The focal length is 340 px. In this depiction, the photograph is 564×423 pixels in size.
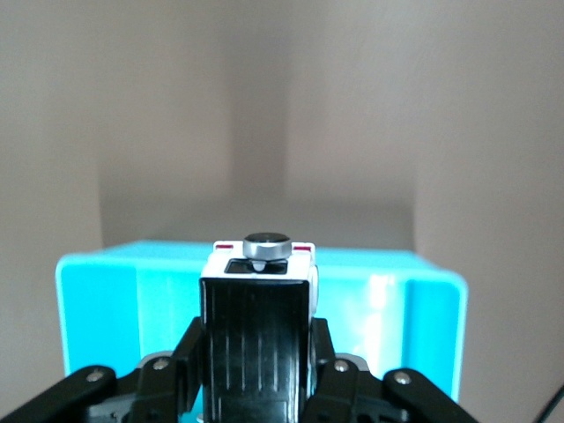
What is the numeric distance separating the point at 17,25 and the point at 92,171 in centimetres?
16.7

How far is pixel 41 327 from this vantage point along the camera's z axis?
40.5 centimetres

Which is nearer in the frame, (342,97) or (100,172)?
(342,97)

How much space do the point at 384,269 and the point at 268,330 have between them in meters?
0.164

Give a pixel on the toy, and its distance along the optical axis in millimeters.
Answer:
(257, 339), 122 millimeters

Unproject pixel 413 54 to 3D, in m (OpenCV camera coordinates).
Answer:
(0.120, -0.147, 0.313)

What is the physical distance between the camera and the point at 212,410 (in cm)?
12.6

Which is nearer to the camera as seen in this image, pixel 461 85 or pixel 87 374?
pixel 87 374

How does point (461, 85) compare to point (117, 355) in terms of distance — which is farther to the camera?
point (117, 355)

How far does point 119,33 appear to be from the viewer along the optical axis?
1.125 feet

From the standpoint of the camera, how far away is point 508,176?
31.7 centimetres

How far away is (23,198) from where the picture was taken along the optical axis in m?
0.383

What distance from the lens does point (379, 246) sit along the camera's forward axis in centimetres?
34.2

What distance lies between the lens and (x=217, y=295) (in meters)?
0.123

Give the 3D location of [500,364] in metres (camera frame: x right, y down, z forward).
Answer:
(0.221, 0.154, 0.344)

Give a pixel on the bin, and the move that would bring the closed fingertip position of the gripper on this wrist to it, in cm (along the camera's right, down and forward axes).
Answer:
(97, 308), offset (-16.2, 2.9, 15.0)

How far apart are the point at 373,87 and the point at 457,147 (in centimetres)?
9.8

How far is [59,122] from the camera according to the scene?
365mm
